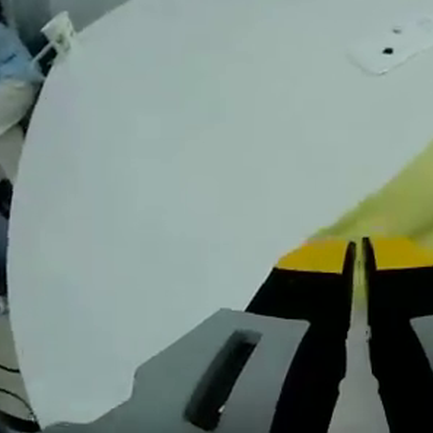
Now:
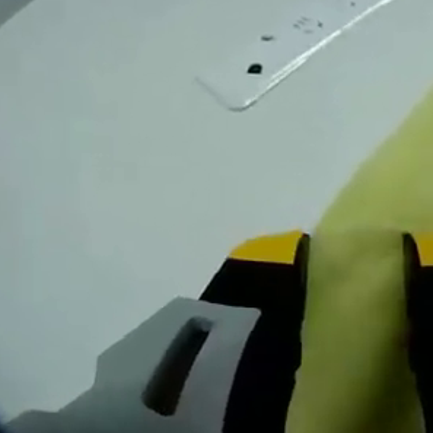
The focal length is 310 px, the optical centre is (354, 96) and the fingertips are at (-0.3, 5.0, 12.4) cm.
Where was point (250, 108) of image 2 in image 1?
[385, 75]
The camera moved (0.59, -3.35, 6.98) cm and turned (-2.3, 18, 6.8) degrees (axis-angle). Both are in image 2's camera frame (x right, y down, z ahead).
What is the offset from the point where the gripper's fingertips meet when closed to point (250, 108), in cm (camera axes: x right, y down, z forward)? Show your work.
In image 1: (385, 75)
Lens distortion: small
With the camera's turn undone = (385, 75) rotated by (2.3, -18, -6.8) degrees = (283, 64)
Disparity in y = 64 - 108 = -44 px
Pixels from centre = 64 - 96 = -32 px
Depth = (focal length * move down - pixels from centre * move ahead) / disparity = (310 * (-3.35) - (-32) * 6.98) / (-44) = (-1038.5 - (-223.36)) / (-44) = -815.14 / (-44) = 18.5 cm
Right of the camera ~ -6.5 cm
Down from the camera ~ 0.7 cm
From the fingertips = (right, down, depth) - fingertips = (-6.5, 0.7, 18.5) - (-0.3, 5.0, 12.4) = (-6.2, -4.3, 6.1) cm
Would the fingertips close on that exact spot? no
